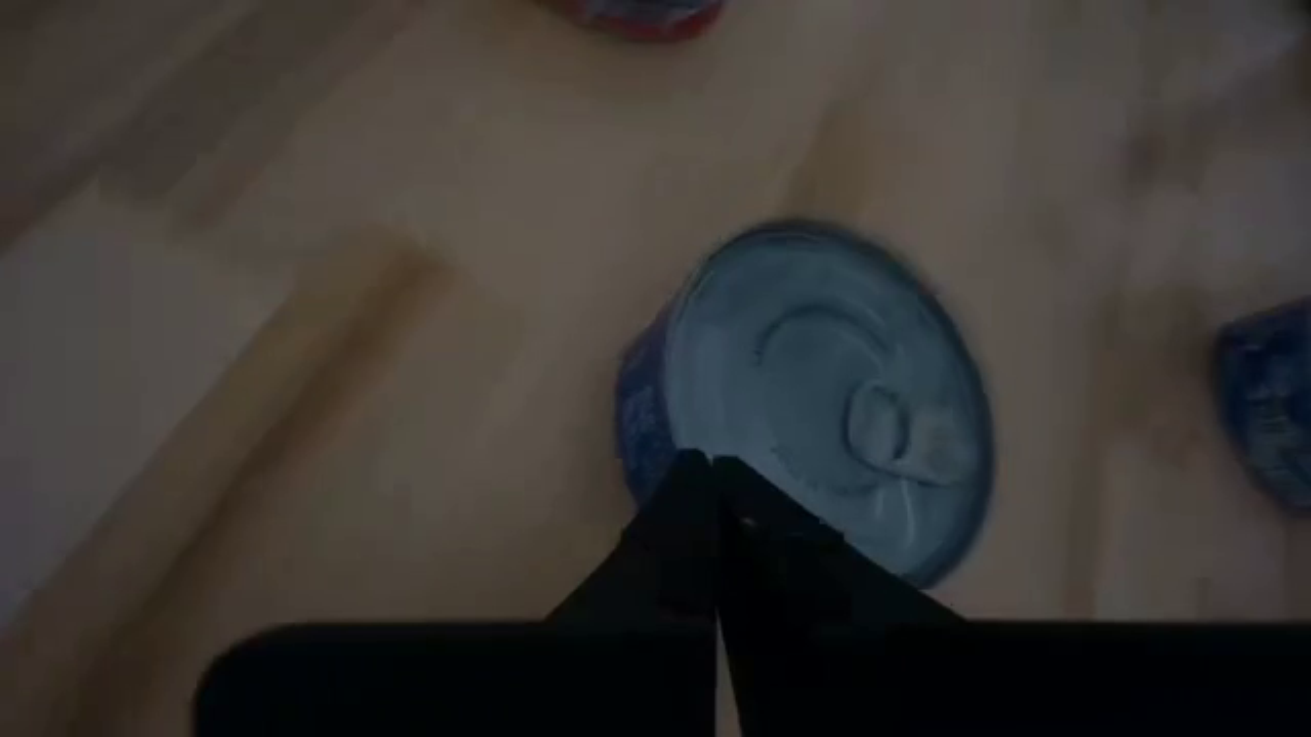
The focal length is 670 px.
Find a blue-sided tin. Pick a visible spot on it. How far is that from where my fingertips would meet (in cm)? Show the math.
Where the fingertips would meet: at (721, 490), depth: about 11.0 cm
Blue-sided tin: at (1262, 344), depth: about 24.7 cm
Ahead = object depth - fingertip depth = 24.7 - 11.0 = 13.7 cm
Right of the fingertips: about 21.7 cm
Down from the fingertips: about -3.0 cm
Straight-line distance = sqrt(ahead^2 + right^2 + down^2) = sqrt(13.7^2 + 21.7^2 + (-3.0)^2) = 25.8 cm
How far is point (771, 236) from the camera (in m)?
0.14
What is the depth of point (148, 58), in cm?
13.6
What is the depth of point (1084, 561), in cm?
20.3
